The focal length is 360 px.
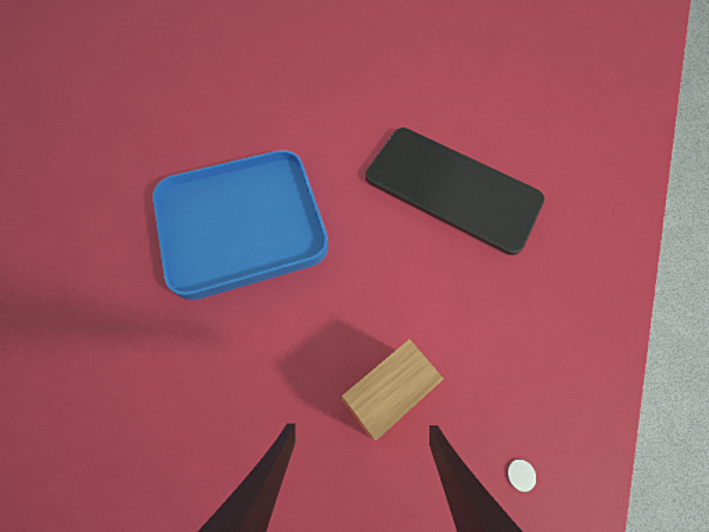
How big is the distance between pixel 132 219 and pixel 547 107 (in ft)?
1.385

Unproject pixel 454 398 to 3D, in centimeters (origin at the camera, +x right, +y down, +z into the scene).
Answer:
(7.3, 9.7, 26.6)

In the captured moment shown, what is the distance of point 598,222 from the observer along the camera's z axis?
0.330 meters

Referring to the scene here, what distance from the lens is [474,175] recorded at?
33.6 cm

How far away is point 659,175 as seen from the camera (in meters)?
0.354

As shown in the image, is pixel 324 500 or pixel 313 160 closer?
pixel 324 500

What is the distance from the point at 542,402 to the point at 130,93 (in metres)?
0.470

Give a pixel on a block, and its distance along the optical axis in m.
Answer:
(391, 389), 0.223 m

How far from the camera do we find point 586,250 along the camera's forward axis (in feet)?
1.043

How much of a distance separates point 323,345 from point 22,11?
1.697 ft

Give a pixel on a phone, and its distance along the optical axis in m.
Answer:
[457, 190], 0.328 m

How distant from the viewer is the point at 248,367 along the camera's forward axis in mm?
269

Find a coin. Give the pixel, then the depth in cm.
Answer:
[521, 475], 24.5 cm

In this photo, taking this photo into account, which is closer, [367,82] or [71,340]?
[71,340]

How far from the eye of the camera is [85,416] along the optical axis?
252mm

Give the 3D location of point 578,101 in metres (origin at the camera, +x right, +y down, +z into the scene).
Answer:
(0.239, -0.176, 0.389)

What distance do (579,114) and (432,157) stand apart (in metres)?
0.177

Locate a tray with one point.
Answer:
(237,225)

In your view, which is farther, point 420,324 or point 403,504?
point 420,324

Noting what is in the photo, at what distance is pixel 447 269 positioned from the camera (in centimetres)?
30.6

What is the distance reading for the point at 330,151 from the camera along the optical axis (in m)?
0.351
